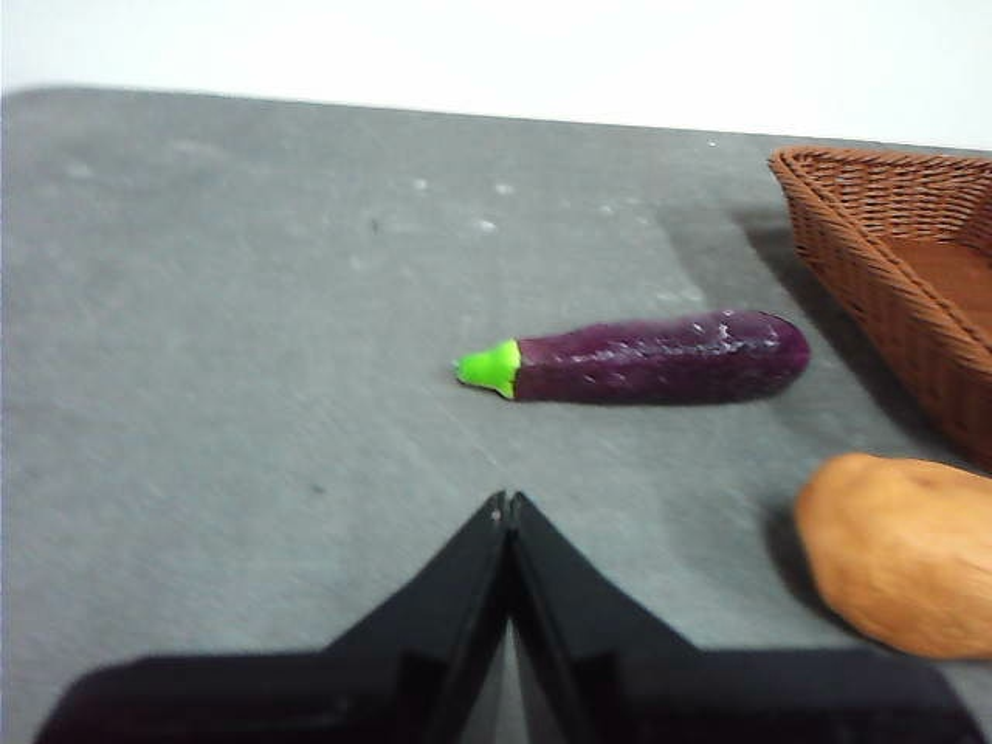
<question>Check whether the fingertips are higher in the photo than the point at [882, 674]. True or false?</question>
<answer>true</answer>
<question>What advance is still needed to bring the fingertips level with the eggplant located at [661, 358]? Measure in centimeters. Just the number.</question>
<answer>19.1</answer>
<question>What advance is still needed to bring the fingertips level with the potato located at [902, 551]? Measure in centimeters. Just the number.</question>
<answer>7.1</answer>
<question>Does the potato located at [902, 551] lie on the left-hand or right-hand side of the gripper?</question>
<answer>right</answer>
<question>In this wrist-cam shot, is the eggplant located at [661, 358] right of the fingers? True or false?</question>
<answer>true</answer>
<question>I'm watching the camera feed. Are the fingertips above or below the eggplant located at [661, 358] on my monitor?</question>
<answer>below</answer>
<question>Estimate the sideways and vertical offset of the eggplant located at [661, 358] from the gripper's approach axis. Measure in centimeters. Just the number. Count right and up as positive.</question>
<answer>7.1, -3.5</answer>
